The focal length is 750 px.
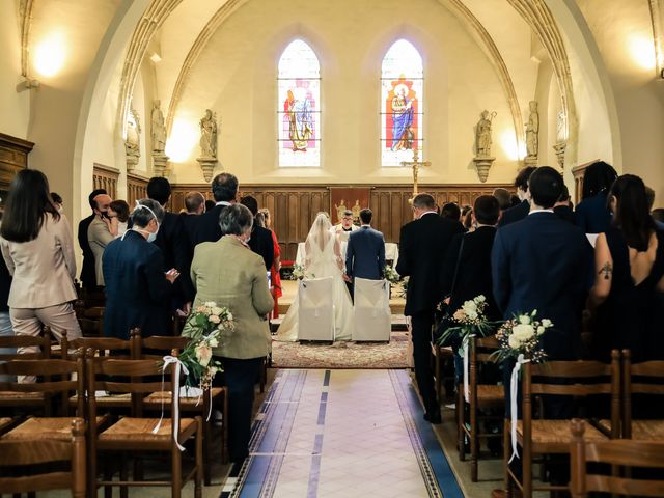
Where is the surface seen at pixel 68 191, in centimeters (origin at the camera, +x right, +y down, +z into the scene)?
(-438, -96, 1252)

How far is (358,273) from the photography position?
10438 millimetres

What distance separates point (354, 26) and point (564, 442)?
18330mm

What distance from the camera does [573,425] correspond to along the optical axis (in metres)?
2.44

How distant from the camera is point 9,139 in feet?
37.2

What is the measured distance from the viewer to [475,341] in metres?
4.98

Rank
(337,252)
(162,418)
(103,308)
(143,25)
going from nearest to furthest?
1. (162,418)
2. (103,308)
3. (337,252)
4. (143,25)

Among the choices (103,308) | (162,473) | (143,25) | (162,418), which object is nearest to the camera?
(162,418)

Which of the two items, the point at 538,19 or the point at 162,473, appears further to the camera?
the point at 538,19

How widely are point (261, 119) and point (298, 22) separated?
2.84 metres

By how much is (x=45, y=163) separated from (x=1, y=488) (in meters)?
10.8

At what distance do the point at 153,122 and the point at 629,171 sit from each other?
40.7ft

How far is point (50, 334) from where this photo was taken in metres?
5.70

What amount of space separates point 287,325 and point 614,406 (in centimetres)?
781

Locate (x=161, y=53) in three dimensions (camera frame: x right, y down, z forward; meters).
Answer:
(-4.54, -5.21, 20.02)

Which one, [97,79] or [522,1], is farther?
[522,1]

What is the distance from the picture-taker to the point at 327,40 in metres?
20.7

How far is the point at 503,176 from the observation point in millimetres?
20750

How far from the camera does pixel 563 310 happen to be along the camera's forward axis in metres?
4.13

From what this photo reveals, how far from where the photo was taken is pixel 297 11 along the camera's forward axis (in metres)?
20.6

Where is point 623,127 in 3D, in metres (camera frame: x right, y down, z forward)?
(4.65, -1.95, 12.02)

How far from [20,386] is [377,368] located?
216 inches
